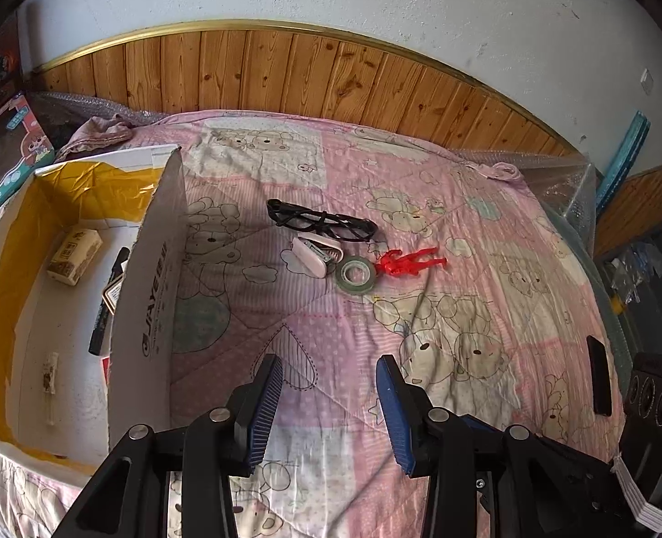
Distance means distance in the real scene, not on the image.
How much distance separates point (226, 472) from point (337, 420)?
0.203 m

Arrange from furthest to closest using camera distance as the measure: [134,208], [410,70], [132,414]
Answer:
1. [410,70]
2. [134,208]
3. [132,414]

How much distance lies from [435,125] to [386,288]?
0.489 metres

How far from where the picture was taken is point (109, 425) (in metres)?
0.092

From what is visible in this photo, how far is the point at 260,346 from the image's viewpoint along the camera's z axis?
0.264 m

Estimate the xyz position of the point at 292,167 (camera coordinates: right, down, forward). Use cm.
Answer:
(-6.4, -17.3, 45.3)

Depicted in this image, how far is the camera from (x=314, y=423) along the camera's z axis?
0.756 ft

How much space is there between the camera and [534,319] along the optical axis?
38.0 cm

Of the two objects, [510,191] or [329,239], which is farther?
[510,191]

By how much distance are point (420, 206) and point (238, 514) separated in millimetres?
506

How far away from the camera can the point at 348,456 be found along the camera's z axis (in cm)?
21.6

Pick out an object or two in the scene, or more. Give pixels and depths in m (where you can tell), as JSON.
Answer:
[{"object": "glasses", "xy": [322, 221]}, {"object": "open cardboard box", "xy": [154, 271], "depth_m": 0.196}]

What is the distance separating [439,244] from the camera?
419mm

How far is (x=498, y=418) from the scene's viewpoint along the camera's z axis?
0.263 m

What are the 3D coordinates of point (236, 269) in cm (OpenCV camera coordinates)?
(-10.9, 0.0, 31.0)

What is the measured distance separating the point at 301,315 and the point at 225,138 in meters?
0.392

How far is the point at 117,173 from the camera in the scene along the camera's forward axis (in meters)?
0.241

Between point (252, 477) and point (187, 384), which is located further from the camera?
point (187, 384)
